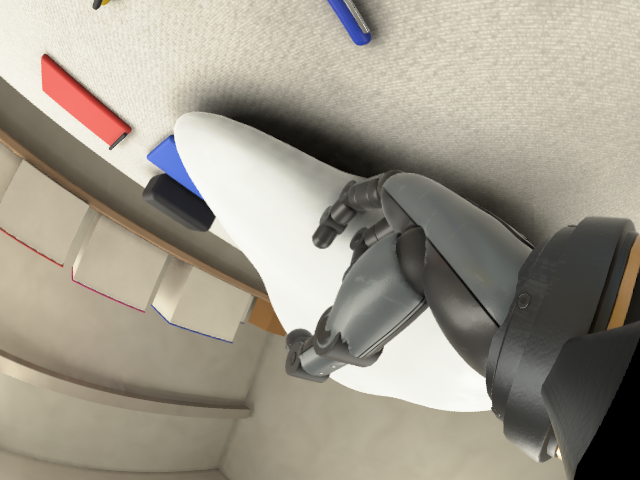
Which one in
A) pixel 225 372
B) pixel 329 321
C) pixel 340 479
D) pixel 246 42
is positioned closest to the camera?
pixel 329 321

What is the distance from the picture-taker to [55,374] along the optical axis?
101.6 centimetres

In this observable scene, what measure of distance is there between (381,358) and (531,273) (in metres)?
0.322

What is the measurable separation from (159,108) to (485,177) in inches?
16.02

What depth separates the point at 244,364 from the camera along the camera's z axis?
251.0cm

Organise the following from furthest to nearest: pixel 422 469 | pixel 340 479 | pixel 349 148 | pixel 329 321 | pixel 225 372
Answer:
pixel 225 372, pixel 340 479, pixel 422 469, pixel 349 148, pixel 329 321

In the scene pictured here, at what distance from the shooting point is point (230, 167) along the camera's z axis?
0.228m

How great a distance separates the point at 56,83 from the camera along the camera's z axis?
0.261 metres

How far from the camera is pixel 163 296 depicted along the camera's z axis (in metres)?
1.279

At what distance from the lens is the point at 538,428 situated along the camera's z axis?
0.031 meters

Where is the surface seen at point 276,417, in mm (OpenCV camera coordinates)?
(-423, 1725, 2245)

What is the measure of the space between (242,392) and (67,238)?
2.402 metres

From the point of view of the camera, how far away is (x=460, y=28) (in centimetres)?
11.3

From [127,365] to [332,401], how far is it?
1.715 m

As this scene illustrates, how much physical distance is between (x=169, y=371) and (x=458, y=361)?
7.748 feet

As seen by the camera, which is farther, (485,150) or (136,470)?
(136,470)

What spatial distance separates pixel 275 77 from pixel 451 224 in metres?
0.207

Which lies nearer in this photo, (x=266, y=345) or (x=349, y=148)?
(x=349, y=148)

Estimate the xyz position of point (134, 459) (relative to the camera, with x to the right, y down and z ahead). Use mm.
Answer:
(-1676, 1984, 1480)

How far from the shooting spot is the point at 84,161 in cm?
82.7

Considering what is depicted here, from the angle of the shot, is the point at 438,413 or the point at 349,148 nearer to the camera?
the point at 349,148

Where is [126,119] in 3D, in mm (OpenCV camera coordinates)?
(-334, -208, 356)

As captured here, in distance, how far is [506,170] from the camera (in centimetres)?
20.0
